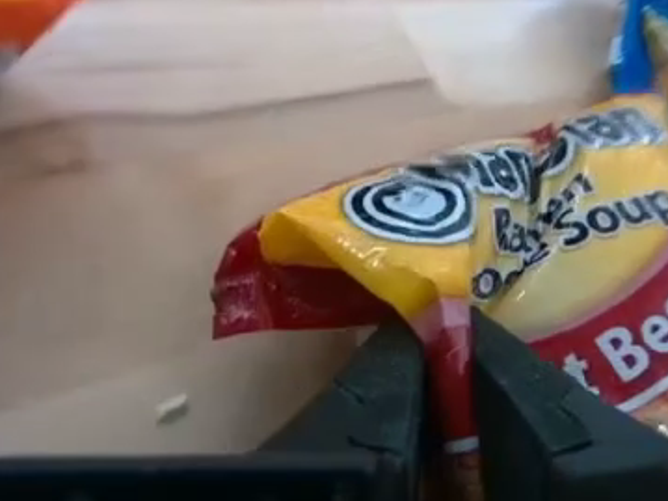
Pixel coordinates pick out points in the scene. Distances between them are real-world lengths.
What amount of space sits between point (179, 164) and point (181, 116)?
0.52 inches

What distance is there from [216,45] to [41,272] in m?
0.071

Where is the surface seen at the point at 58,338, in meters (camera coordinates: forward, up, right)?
(0.112, -0.015, -0.049)

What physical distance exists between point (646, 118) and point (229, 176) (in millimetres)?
100

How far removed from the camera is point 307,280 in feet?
0.367

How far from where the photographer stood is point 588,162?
0.128 metres

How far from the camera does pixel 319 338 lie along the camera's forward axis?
13.0 cm

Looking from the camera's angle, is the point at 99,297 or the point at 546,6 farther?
the point at 546,6

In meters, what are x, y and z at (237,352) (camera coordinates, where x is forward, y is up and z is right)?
(0.122, -0.020, -0.019)

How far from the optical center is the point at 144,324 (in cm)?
11.8

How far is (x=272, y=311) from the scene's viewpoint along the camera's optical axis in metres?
0.114

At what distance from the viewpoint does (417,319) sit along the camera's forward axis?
94 millimetres

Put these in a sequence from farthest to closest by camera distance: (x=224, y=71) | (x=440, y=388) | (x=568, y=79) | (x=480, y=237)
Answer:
(x=568, y=79) → (x=224, y=71) → (x=480, y=237) → (x=440, y=388)

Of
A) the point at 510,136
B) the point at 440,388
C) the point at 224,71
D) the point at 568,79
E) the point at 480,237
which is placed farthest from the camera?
the point at 568,79

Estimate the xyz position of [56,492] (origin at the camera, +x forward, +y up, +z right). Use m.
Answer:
(0.037, -0.014, -0.016)

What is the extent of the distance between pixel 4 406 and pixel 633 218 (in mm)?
123

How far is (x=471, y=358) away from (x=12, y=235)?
3.44 inches

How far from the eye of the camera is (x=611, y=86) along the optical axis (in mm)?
211

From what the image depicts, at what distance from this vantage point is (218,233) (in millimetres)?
132

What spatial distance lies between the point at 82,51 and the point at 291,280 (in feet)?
0.246

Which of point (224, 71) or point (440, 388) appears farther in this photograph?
point (224, 71)

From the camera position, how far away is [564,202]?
122 millimetres

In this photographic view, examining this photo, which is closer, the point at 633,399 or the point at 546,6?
the point at 633,399
